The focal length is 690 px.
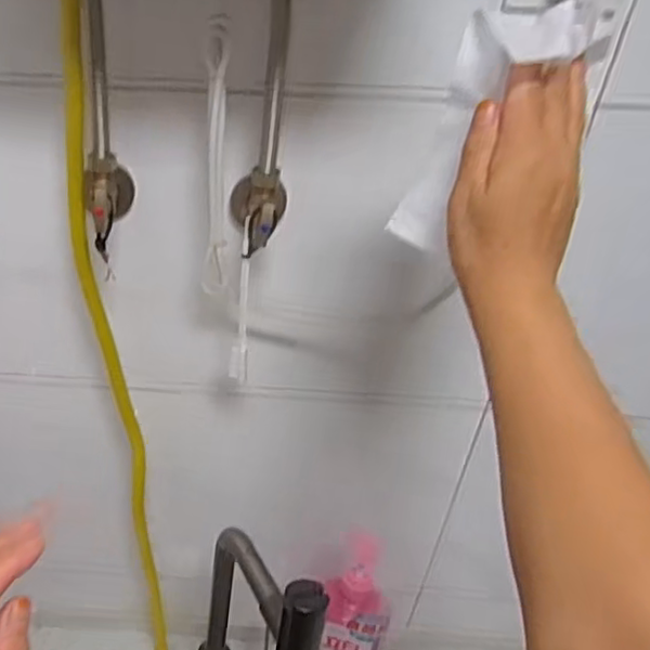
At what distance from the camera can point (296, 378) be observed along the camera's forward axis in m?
0.757

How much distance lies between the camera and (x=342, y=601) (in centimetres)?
79.0

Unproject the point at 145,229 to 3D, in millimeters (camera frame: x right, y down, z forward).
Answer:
(-177, -90, 673)

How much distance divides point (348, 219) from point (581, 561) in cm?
44.2

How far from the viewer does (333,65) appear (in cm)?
63.1

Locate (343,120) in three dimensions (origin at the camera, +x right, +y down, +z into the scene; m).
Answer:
(0.007, -0.173, 0.672)

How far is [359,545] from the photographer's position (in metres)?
0.768

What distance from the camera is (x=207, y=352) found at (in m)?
0.737

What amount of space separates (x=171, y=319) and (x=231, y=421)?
139 millimetres

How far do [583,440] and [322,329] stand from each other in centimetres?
40.0

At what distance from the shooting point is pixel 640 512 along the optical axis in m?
0.336

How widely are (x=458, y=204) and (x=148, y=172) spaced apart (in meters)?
0.319

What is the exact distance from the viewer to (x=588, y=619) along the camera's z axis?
1.013 ft

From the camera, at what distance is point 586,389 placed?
0.387 meters

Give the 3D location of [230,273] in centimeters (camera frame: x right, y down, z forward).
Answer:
(-9.0, -4.3, 63.7)

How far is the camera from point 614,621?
30.3cm

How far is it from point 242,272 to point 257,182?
3.02 inches

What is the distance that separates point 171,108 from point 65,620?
26.31 inches
